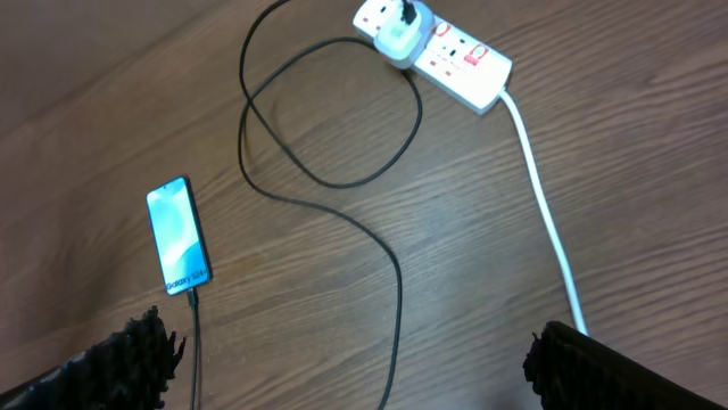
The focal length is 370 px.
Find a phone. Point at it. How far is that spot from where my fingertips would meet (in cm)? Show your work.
Where the fingertips would meet: pixel (359, 339), depth: about 9.5 cm
Phone: pixel (171, 203), depth: about 53.1 cm
Ahead = object depth - fingertip depth = 53.1 - 9.5 = 43.6 cm
Right of the fingertips: about -27.3 cm
Down from the fingertips: about -3.5 cm
Total distance = sqrt(ahead^2 + right^2 + down^2) = sqrt(43.6^2 + (-27.3)^2 + (-3.5)^2) = 51.6 cm
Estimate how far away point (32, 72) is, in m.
0.570
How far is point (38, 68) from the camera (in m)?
0.569
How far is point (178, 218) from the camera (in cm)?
52.4
